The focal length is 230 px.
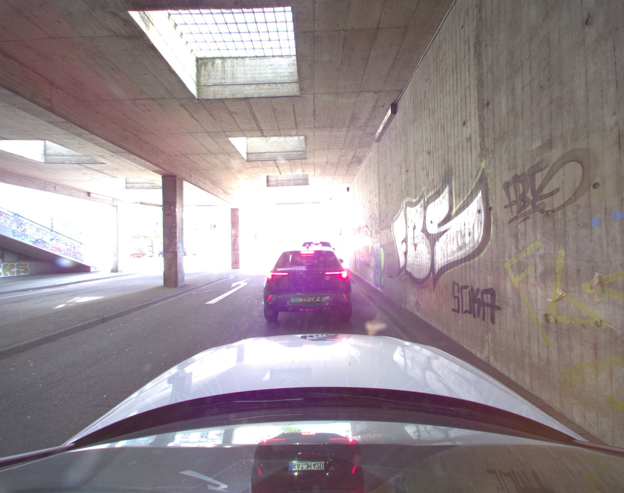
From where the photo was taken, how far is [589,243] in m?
1.76

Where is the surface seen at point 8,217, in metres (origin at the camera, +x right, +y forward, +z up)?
(-15.09, 11.42, 1.31)

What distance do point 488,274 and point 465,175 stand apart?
4.28 feet

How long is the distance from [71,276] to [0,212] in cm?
444

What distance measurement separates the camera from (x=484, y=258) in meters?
2.82

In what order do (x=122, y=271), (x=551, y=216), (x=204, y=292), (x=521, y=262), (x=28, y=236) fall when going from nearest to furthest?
(x=551, y=216) → (x=521, y=262) → (x=204, y=292) → (x=28, y=236) → (x=122, y=271)

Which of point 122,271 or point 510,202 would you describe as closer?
point 510,202

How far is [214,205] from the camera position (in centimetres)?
1767

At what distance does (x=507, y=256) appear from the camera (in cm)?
249

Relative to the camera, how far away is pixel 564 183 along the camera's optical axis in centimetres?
193

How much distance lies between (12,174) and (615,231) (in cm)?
1793

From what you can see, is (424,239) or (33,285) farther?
(33,285)

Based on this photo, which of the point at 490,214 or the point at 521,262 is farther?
the point at 490,214

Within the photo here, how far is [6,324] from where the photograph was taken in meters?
4.49

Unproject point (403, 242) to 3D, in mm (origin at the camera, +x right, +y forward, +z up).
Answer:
(2025, 5429, 52)

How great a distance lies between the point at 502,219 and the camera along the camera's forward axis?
255cm

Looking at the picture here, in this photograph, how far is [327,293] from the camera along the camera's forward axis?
14.6 ft

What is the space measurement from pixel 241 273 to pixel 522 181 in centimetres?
1336

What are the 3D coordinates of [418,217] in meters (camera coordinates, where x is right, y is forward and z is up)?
(2.01, 4.59, 0.53)

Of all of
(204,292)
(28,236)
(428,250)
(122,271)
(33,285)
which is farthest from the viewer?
(122,271)

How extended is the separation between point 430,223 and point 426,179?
0.80 m

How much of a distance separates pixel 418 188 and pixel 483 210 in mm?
1950

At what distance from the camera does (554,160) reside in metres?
2.00
